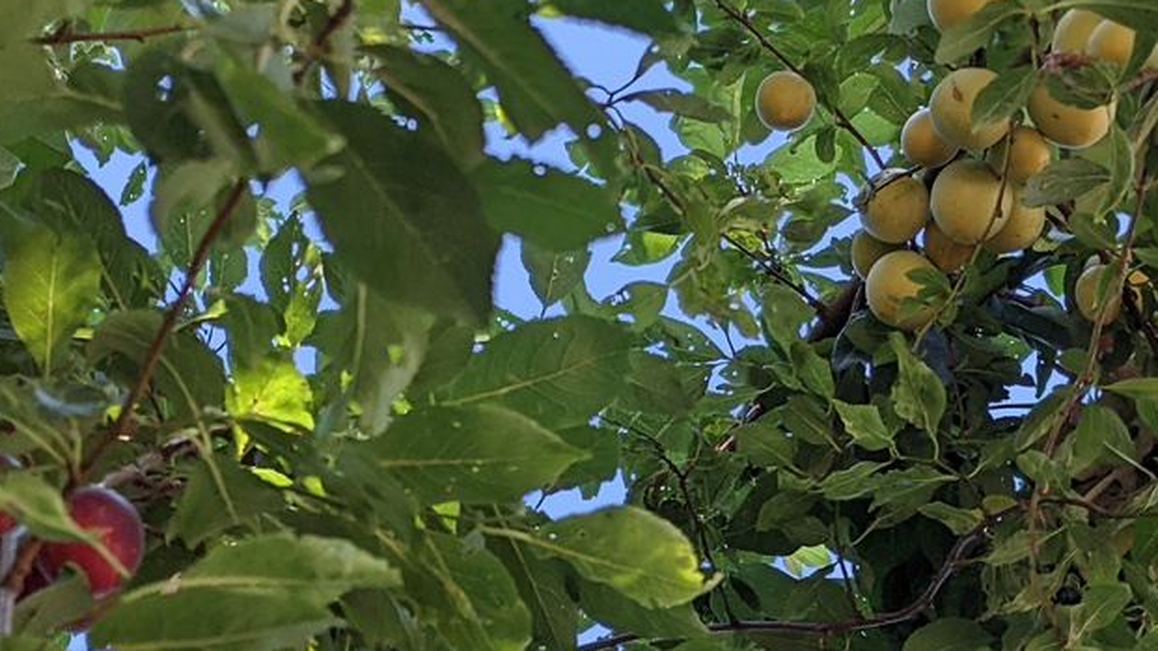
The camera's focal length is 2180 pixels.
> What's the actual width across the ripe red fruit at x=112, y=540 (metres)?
0.025
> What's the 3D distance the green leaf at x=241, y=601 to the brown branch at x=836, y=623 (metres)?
0.500
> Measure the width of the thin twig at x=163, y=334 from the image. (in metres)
0.003
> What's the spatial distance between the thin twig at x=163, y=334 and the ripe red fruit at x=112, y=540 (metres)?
0.055
